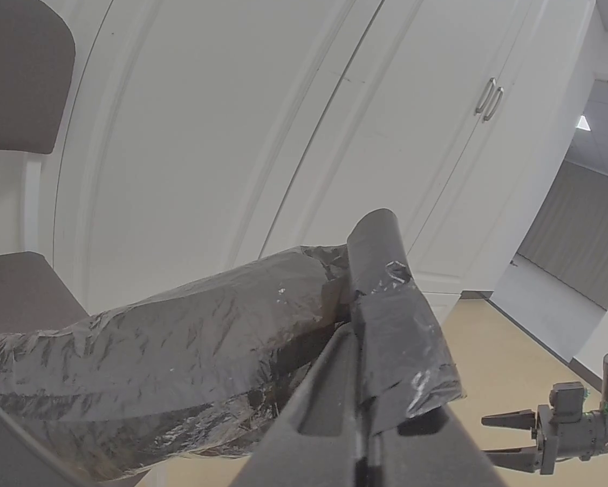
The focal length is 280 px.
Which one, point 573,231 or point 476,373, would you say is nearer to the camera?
point 476,373

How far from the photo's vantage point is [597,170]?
142.34 inches

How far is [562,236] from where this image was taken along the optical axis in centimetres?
431.1

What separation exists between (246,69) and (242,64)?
0.01 meters

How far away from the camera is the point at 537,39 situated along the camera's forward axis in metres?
0.48

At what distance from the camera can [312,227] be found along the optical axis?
60.2 centimetres

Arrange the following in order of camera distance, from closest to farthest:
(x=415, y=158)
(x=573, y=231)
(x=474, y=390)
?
(x=415, y=158)
(x=474, y=390)
(x=573, y=231)

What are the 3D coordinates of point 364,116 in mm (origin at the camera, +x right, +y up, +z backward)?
(114, 246, -497)

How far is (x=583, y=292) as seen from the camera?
3.84 metres

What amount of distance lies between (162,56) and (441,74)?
54.9cm

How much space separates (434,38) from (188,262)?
2.250 ft

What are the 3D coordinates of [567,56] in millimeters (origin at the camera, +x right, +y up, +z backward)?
(887, 610, -533)

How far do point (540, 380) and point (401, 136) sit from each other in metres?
1.86

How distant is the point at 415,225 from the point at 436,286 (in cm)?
31.2

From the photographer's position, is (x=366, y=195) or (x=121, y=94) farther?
(x=366, y=195)

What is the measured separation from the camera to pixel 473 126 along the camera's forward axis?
0.58 m

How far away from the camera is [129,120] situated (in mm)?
392

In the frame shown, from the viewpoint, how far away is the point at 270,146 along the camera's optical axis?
0.48 metres

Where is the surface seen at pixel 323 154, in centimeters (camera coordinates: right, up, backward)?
(3.4, 16.9, -51.9)

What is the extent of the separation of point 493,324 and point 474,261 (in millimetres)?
1423

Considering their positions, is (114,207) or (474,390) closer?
(114,207)

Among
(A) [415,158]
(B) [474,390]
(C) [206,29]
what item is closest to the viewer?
(C) [206,29]

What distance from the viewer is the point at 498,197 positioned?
2.513 ft
